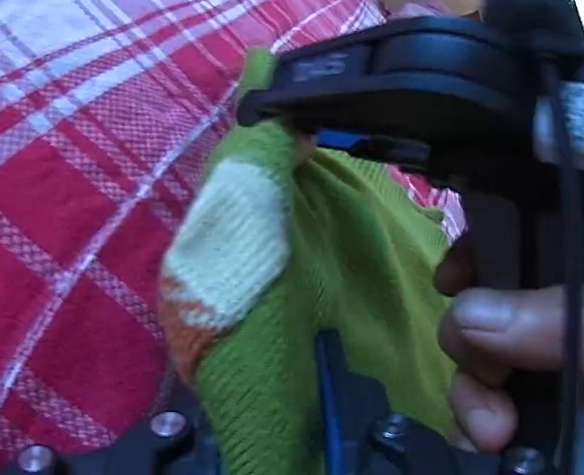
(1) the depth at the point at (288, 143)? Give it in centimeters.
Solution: That's 13.7 cm.
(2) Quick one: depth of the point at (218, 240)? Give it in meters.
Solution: Maybe 0.107 m.
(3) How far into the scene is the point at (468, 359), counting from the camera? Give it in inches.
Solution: Depth: 4.5 in.
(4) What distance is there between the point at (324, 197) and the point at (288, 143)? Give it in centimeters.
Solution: I get 3.8 cm.
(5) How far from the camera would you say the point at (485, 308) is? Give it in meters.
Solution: Estimated at 0.098 m.
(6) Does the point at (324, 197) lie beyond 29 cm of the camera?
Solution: No.
